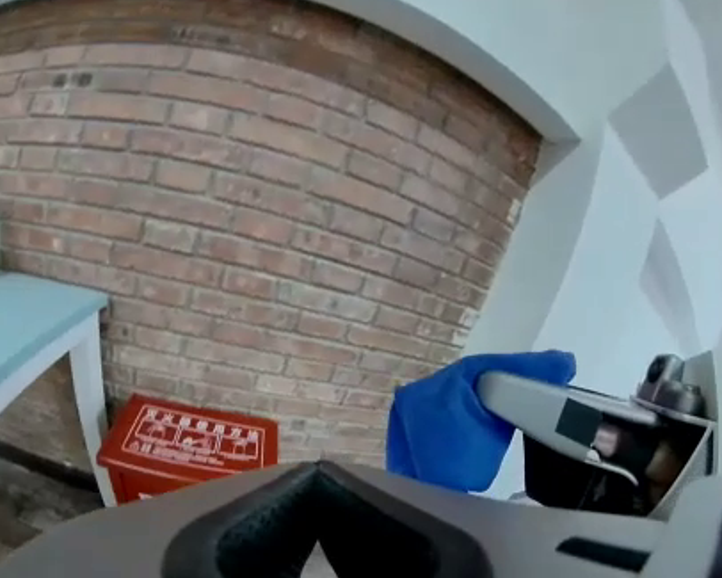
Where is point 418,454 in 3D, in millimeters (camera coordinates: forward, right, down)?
(146, 38, 100)

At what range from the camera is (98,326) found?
16.85 inches

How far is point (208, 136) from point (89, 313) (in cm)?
43.1

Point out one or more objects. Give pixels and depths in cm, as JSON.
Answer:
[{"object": "cloth", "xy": [463, 413], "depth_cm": 14.9}, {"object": "box", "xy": [189, 440], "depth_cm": 43.0}]

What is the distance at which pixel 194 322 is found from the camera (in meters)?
0.527

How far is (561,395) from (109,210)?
72.3 cm

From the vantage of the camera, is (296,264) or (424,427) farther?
(296,264)

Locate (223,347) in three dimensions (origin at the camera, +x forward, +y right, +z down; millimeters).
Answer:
(560, -318, 131)

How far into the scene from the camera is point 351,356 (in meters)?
0.670

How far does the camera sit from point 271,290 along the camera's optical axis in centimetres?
56.8

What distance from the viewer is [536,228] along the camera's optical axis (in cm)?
66.5

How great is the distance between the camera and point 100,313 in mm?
446

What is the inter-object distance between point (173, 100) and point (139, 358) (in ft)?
1.898

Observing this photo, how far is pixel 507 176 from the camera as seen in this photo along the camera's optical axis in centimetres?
68.3

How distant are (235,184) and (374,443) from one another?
821mm

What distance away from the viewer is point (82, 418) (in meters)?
0.398

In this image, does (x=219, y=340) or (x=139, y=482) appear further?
(x=219, y=340)

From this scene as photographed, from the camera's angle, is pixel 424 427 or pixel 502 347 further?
pixel 502 347
